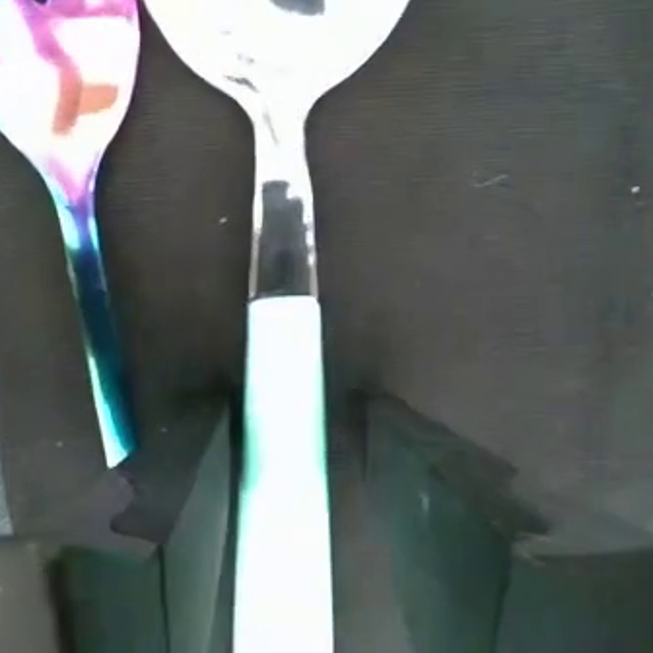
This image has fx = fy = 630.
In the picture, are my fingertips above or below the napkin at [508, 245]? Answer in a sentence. In the picture, the fingertips are below the napkin at [508, 245].
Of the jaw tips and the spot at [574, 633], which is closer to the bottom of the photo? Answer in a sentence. The spot at [574, 633] is closer to the bottom edge than the jaw tips.
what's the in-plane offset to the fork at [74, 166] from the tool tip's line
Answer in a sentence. The gripper is lined up with the fork at [74, 166] once it moves 3.3 cm to the left and 4.4 cm up.
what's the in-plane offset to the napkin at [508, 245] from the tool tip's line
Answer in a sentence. The gripper is lined up with the napkin at [508, 245] once it moves 3.5 cm to the right and 2.9 cm up.
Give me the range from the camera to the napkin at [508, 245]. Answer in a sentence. The photo places the napkin at [508, 245] at a depth of 10.5 cm.
